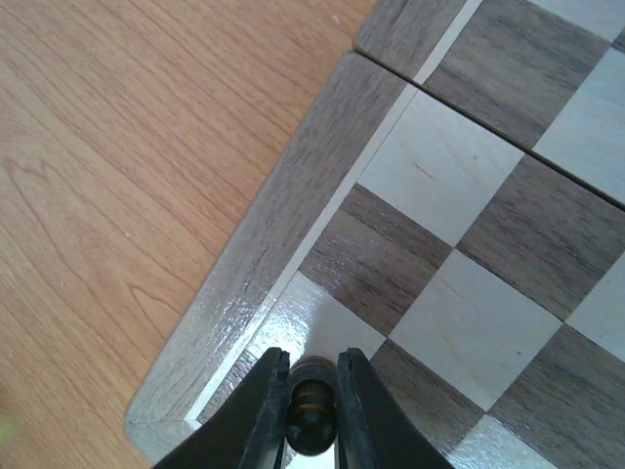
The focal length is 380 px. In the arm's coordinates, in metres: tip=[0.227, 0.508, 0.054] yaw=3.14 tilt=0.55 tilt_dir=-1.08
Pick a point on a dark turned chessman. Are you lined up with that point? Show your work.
Dark turned chessman: at (319, 403)
Going straight down, the gripper lands at: (317, 362)
Error right in the picture: about 0.003 m
Error up in the picture: about -0.006 m
Picture right, in the arm's axes = (cos(yaw), sin(yaw)) = (cos(3.14), sin(3.14)) = (-1.000, 0.002)
Picture up, in the arm's axes = (-sin(yaw), cos(yaw)) = (-0.002, -1.000)
Move = error right * picture right + error up * picture up = 0.003 * (-1.000, 0.002) + (-0.006) * (-0.002, -1.000) = (-0.003, 0.006) m
Goal = tip + move = (0.227, 0.508) + (-0.003, 0.006) = (0.224, 0.514) m
Distance to move = sqrt((-0.003)^2 + 0.006^2) = 0.007 m
Lined up (within 0.02 m)? 0.007 < 0.02, so yes
